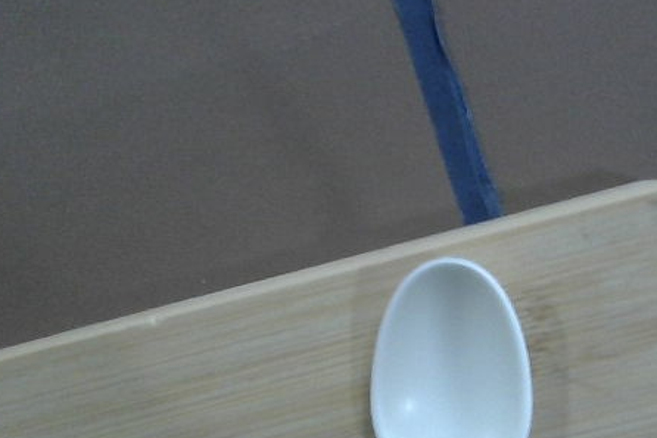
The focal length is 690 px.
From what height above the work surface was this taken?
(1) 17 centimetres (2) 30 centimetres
(1)
